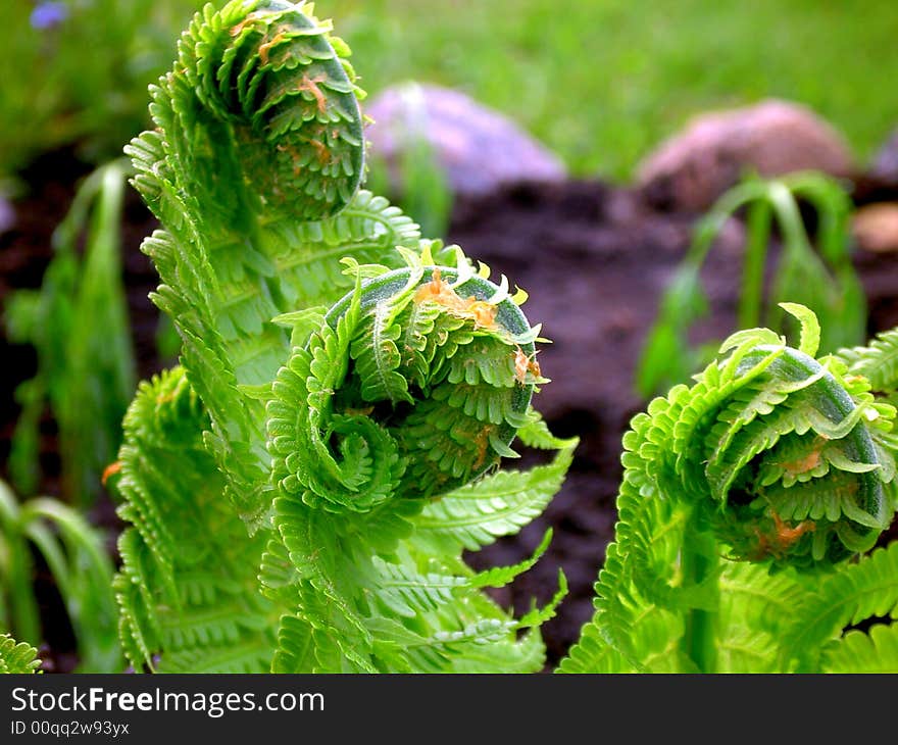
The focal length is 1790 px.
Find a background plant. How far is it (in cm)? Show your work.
Location: (756, 294)
Opposite edges: (636, 374), (850, 210)
Span in the image = √((850 − 636)² + (374 − 210)²) = 270 px
Physical span ≈ 13.6 cm
Distance from the camera = focal length × physical span / span in the image = 1790 × 13.6 / 270 = 90.2 cm
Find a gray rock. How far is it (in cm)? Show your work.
Location: (739, 152)
Opposite edges: (637, 177), (837, 132)
Span in the image = √((837 − 637)² + (177 − 132)²) = 205 px
Physical span ≈ 16.4 cm
Distance from the camera = focal length × physical span / span in the image = 1790 × 16.4 / 205 = 143.2 cm
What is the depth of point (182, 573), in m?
0.515
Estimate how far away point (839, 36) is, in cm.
197.1
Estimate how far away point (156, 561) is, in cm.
50.7
